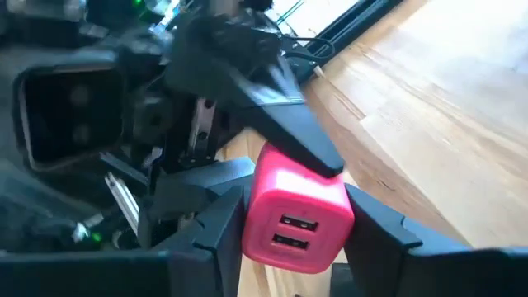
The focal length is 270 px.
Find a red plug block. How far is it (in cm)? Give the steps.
Location: (299, 221)
Endpoints: (250, 199), (351, 227)
Size in pixels = sqrt((351 - 250)**2 + (227 - 199)**2) = 105 px
True size ~ 3.3 cm
Depth = focal length * true size / size in pixels = 270 * 3.3 / 105 = 8.5 cm
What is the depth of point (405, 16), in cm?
40.5
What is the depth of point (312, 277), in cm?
25.3
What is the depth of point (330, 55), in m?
0.458
